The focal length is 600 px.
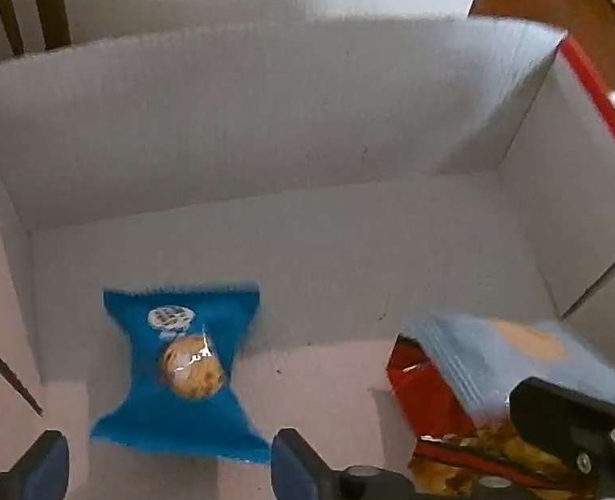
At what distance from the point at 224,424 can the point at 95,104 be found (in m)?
0.141

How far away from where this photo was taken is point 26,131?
23.1 centimetres

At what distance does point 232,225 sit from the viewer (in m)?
0.308

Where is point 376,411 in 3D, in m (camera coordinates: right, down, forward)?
(0.033, 0.073, 0.271)

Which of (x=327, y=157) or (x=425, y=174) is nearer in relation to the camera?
(x=327, y=157)

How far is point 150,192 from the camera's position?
290 mm

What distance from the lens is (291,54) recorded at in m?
0.248

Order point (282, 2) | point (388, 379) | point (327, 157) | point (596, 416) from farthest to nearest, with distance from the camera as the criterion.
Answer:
1. point (282, 2)
2. point (327, 157)
3. point (388, 379)
4. point (596, 416)

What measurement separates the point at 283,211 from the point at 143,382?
0.125 metres

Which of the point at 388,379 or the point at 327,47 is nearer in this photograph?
the point at 327,47

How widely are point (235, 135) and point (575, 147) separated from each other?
170 mm

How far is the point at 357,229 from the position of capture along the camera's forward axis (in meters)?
0.320

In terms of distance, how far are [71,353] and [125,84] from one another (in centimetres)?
12.6

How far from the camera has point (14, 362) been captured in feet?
0.679

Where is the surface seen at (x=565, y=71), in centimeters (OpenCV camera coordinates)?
(13.3, -8.9, 27.4)

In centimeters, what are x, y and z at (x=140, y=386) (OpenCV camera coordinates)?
(-6.6, 5.5, 23.0)

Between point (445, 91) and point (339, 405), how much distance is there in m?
0.161

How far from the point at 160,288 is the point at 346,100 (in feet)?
0.418

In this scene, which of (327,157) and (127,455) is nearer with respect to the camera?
(127,455)

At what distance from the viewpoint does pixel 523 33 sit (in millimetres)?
268

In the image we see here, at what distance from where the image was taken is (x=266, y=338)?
0.281m

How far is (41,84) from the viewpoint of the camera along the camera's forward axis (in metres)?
0.216

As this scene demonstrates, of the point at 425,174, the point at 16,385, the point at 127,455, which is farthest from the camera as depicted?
the point at 425,174
